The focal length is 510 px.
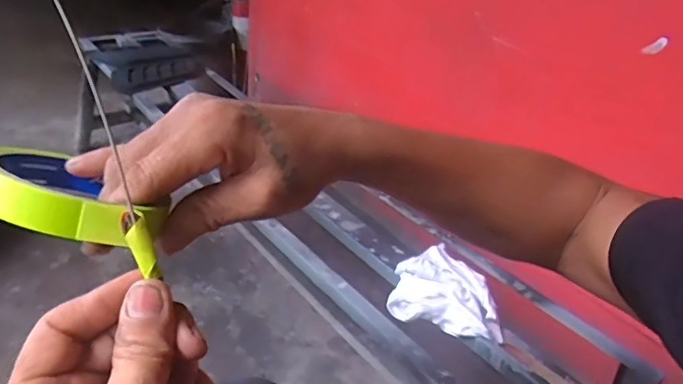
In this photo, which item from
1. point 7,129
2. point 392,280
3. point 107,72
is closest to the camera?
point 392,280

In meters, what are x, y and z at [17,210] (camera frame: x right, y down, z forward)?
(-0.141, 0.008, 0.224)

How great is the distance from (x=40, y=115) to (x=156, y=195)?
6.627 ft

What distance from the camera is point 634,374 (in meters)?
0.732

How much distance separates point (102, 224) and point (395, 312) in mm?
594

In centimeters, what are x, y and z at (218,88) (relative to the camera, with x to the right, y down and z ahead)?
(-35.6, -30.2, 149.4)

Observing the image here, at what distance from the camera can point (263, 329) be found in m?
1.130

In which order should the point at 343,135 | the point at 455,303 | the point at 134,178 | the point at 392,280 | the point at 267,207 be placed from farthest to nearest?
1. the point at 392,280
2. the point at 455,303
3. the point at 343,135
4. the point at 267,207
5. the point at 134,178

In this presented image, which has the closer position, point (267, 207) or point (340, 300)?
point (267, 207)

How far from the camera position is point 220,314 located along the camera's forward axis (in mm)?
1152

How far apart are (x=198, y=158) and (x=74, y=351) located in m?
0.101

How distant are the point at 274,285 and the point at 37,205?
3.428ft

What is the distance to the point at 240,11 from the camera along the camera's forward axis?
2.098 metres

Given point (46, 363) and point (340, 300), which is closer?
point (46, 363)

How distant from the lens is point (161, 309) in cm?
22.5

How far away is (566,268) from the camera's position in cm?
41.9

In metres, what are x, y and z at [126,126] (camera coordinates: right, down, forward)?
(-0.773, -0.236, 1.852)

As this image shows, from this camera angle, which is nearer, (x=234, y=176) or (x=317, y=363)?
(x=234, y=176)

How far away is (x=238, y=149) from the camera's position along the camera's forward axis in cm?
26.5

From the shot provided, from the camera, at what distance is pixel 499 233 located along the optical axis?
394 mm

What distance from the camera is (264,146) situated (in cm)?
27.0

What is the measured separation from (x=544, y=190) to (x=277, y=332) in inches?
34.01

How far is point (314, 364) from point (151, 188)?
901 mm
